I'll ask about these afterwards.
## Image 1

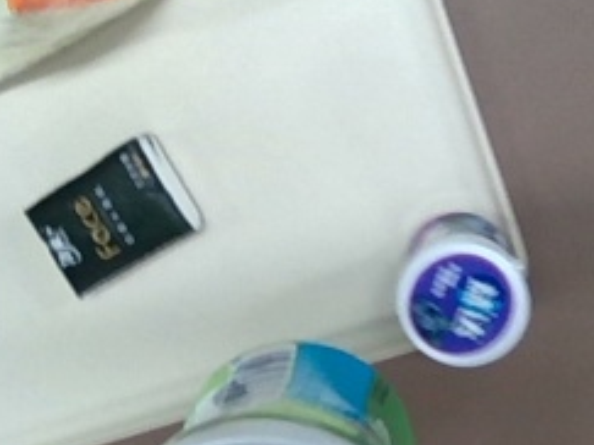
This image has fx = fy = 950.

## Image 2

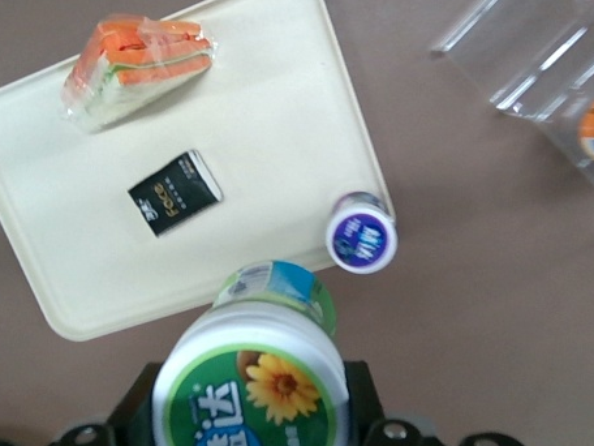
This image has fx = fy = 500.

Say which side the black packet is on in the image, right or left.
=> left
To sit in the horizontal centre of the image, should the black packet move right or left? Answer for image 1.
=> right
